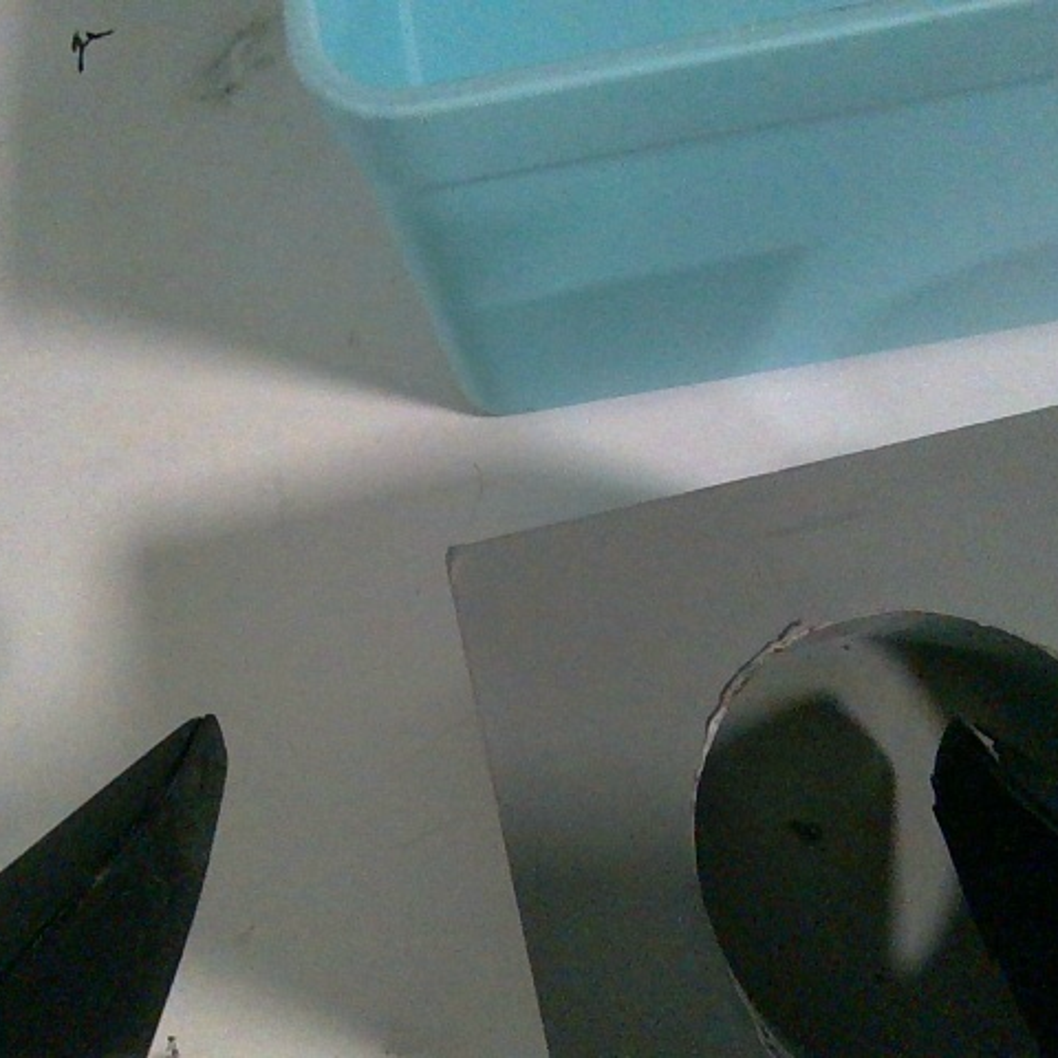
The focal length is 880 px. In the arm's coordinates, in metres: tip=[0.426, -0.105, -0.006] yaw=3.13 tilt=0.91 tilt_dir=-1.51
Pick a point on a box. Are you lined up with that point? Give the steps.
Box: pixel (662, 192)
Spot straight below the gripper: (559, 727)
Error right in the image ≈ 0.015 m
Error up in the image ≈ 0.071 m
Image right, in the arm's axes = (cos(yaw), sin(yaw)) = (cos(3.13), sin(3.13)) = (-1.000, 0.012)
Image up, in the arm's axes = (-sin(yaw), cos(yaw)) = (-0.012, -1.000)
Move = error right · image right + error up · image up = 0.015 · (-1.000, 0.012) + 0.071 · (-0.012, -1.000) = (-0.016, -0.071) m
New position = tip + move = (0.426, -0.105) + (-0.016, -0.071) = (0.410, -0.176) m
Distance to move = √((-0.016)² + (-0.071)²) = 0.073 m
Lined up (within 0.02 m)? 0.073 ≥ 0.02, so no
